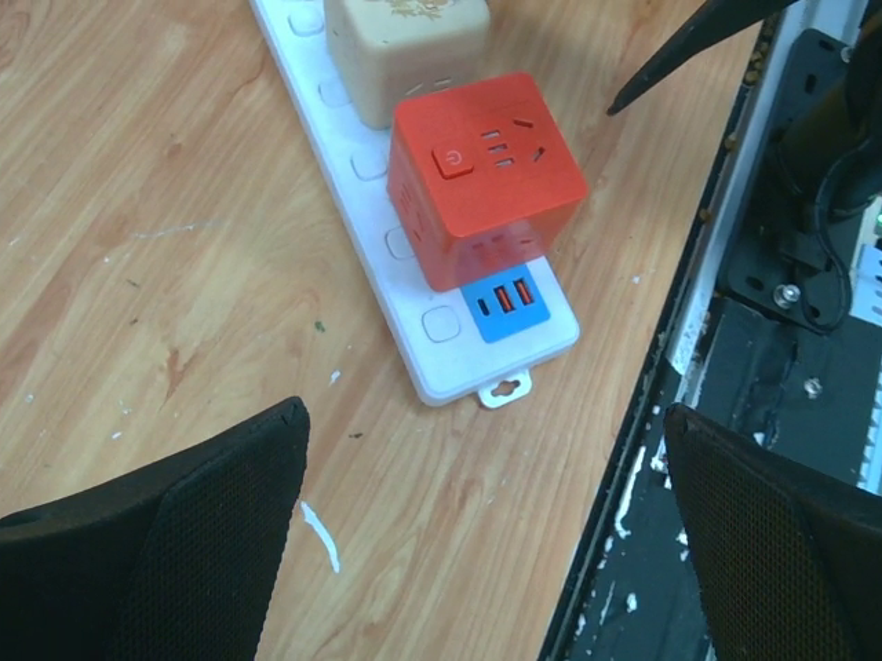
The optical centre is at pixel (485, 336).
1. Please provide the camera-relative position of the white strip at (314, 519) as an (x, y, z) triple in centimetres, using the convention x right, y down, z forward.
(-7.6, 8.1, 26.3)
